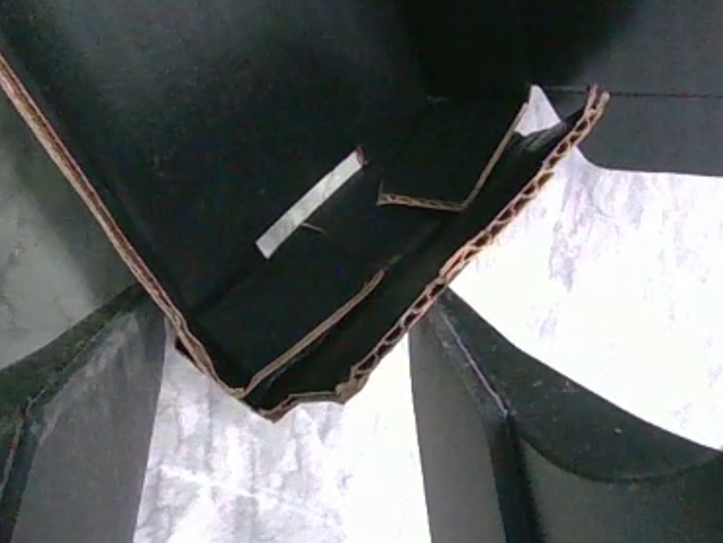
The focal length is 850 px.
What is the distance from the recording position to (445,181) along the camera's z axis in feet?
0.493

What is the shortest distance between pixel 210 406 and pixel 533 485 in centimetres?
11.3

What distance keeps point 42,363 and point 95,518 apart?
20 millimetres

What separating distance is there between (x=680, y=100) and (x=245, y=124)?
0.076m

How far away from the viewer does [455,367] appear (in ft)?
0.334

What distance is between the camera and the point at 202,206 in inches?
5.46

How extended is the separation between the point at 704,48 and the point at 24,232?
0.113m

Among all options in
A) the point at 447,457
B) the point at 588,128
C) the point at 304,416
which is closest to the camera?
the point at 447,457

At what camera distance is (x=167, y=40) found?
0.125m

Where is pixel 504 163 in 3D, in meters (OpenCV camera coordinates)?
(0.025, -0.019, 0.152)

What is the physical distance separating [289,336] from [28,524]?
6.0 centimetres

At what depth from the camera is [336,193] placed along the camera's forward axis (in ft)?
0.524

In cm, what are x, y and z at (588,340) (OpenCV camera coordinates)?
(6.9, 2.0, 26.8)

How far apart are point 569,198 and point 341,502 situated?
0.333 ft

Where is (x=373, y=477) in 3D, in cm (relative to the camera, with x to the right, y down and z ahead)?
(0.3, 5.0, 21.4)

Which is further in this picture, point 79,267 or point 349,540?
point 349,540

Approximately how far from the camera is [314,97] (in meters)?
0.149

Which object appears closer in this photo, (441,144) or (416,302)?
(416,302)

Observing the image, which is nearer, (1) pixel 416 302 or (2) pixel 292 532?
(1) pixel 416 302

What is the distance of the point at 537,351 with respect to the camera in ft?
0.817

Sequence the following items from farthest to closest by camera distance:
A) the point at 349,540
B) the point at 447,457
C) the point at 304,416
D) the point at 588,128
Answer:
the point at 349,540 → the point at 304,416 → the point at 588,128 → the point at 447,457

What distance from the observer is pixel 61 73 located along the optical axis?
114 mm

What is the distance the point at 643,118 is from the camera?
0.515 ft
